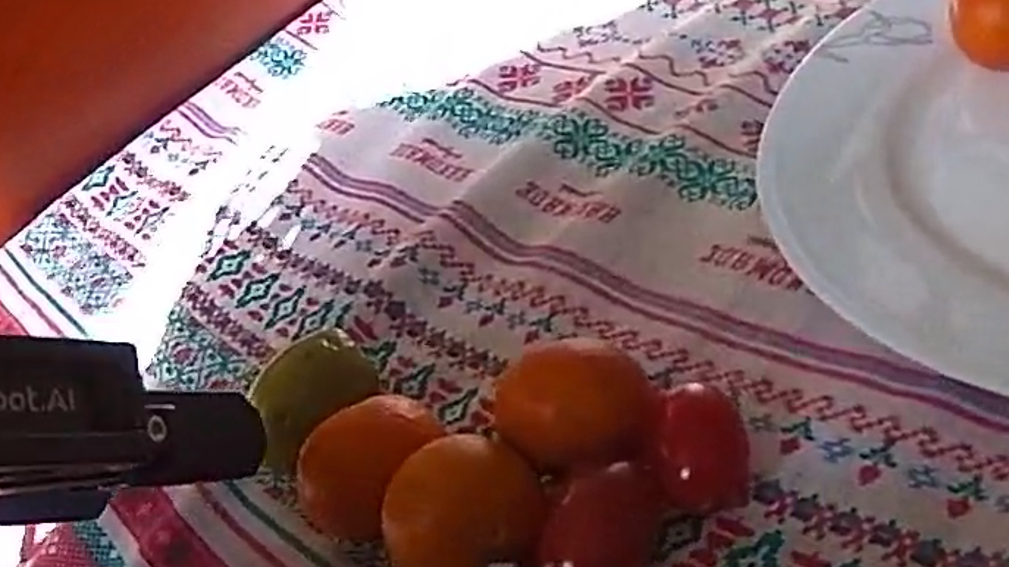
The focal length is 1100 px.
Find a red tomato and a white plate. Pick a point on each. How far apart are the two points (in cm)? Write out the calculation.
Red tomato: pixel (701, 451), depth ~ 19.9 cm
White plate: pixel (912, 200), depth ~ 24.3 cm
Difference across the image ~ 7.3 cm
Depth difference = 24.3 - 19.9 = 4.4 cm
Distance = sqrt(difference across the image**2 + depth difference**2) = sqrt(7.3**2 + 4.4**2) = 8.5 cm
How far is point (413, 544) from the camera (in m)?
0.195
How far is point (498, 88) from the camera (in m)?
0.368
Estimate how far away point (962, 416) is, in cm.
19.9
